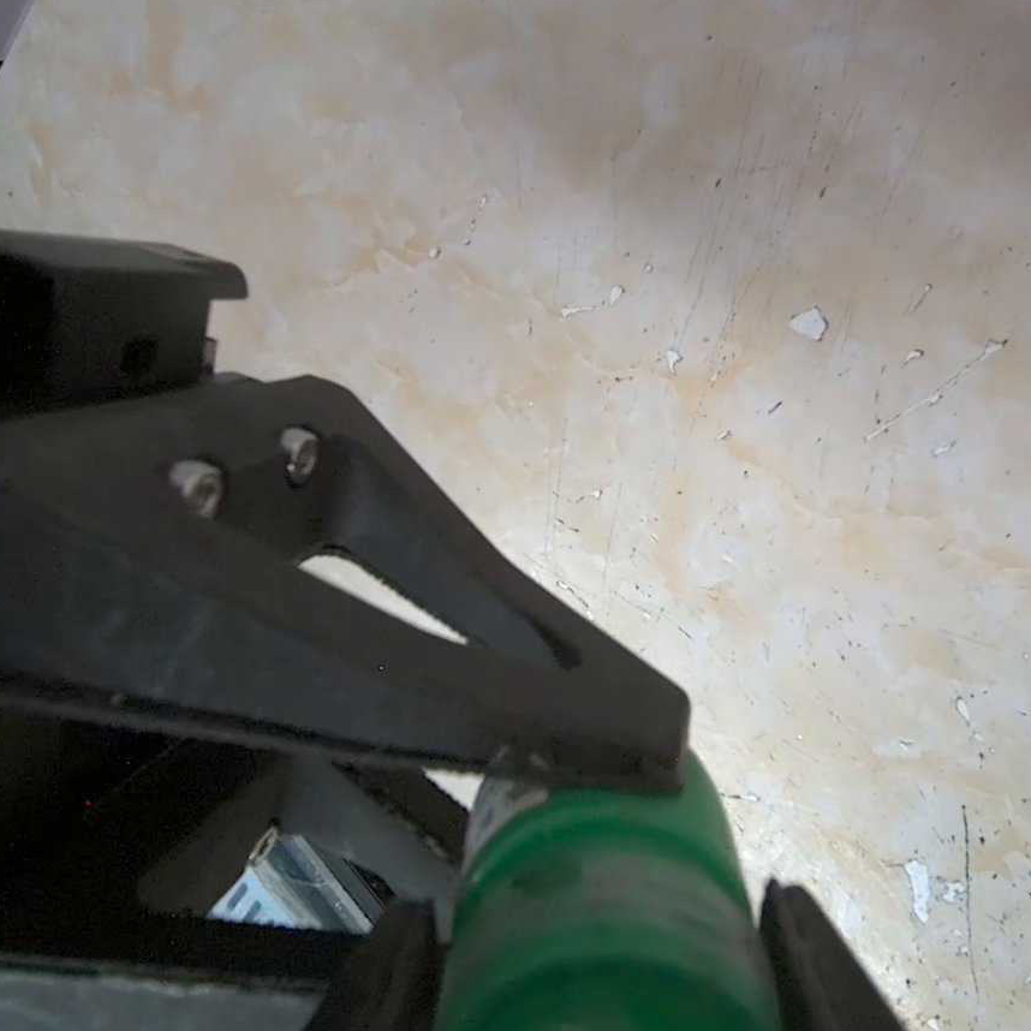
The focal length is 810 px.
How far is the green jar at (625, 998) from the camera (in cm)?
7.2
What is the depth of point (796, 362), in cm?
31.8
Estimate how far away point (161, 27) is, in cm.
41.8
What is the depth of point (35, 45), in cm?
44.7
